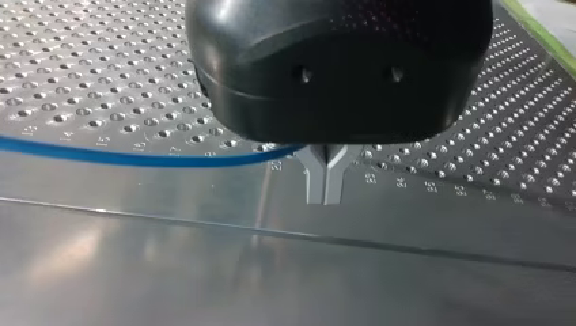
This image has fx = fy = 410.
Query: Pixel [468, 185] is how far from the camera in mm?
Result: 272 mm
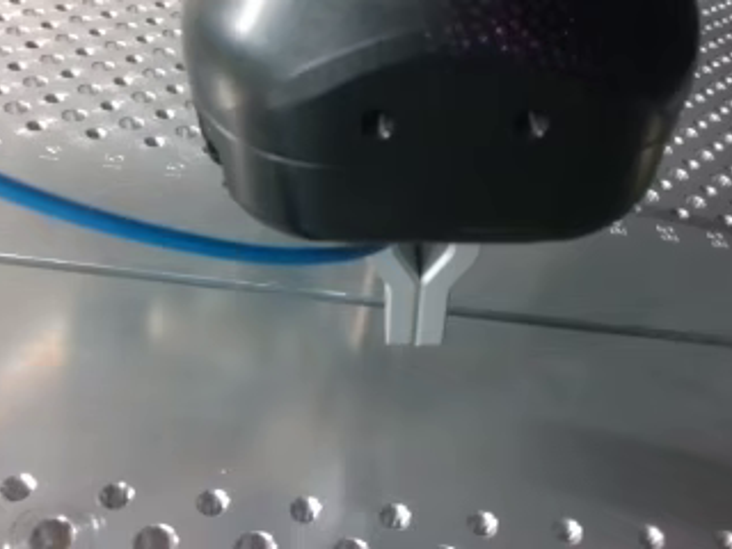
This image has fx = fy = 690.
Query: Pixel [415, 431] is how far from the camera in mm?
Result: 172 mm
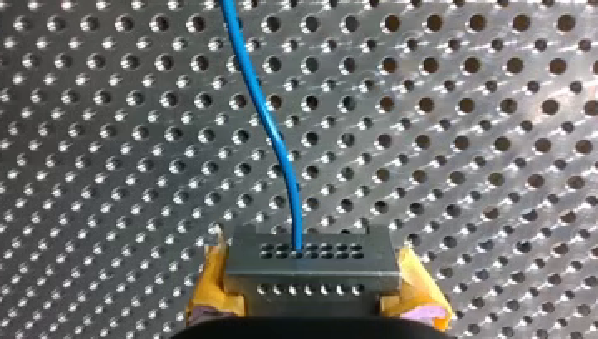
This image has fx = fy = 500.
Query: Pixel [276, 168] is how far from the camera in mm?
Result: 293 mm
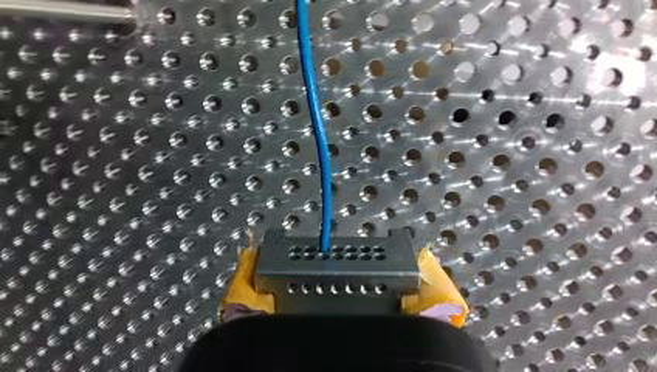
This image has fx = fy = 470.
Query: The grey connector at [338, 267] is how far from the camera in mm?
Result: 126 mm
